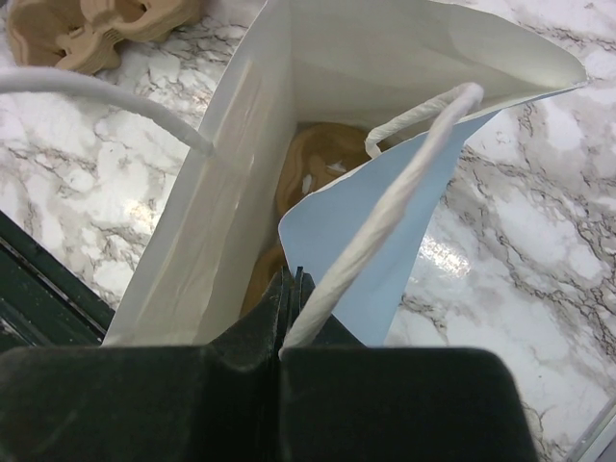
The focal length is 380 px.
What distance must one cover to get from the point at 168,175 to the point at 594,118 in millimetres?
436

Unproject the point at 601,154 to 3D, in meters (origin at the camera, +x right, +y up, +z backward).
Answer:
(0.273, 0.074, -0.351)

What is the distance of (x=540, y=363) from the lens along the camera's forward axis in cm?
35.1

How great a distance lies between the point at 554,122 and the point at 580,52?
0.072m

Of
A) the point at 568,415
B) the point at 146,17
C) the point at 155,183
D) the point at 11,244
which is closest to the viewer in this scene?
the point at 568,415

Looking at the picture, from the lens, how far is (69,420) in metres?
0.031

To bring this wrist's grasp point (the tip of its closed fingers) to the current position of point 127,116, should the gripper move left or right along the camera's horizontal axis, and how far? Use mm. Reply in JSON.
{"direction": "left", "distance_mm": 207}

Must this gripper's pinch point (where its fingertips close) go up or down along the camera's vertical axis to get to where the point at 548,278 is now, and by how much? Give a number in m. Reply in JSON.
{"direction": "down", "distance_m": 0.023}

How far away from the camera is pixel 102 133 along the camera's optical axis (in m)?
0.441

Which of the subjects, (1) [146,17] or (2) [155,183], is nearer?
(1) [146,17]

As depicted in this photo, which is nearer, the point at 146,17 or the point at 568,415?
the point at 568,415

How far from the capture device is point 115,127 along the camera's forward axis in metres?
0.438

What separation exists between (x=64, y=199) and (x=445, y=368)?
51.6 cm

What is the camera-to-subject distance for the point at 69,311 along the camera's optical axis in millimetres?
439

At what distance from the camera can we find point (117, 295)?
16.79 inches

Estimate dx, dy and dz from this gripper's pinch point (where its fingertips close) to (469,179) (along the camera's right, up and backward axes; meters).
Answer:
(0.162, 0.072, -0.221)

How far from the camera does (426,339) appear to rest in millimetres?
369

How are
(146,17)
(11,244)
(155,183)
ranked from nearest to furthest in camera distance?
(146,17) → (155,183) → (11,244)

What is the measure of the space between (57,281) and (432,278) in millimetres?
428

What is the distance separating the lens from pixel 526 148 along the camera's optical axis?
0.362 metres

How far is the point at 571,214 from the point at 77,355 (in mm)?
417

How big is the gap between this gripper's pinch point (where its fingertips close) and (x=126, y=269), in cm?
34.4

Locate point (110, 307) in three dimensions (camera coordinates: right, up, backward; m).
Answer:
(-0.229, -0.085, -0.428)

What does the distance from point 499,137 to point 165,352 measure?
1.316 feet

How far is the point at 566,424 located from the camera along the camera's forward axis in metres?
0.345

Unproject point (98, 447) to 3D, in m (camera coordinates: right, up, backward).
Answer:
(-0.017, -0.017, -0.029)

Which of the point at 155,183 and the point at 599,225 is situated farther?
the point at 155,183
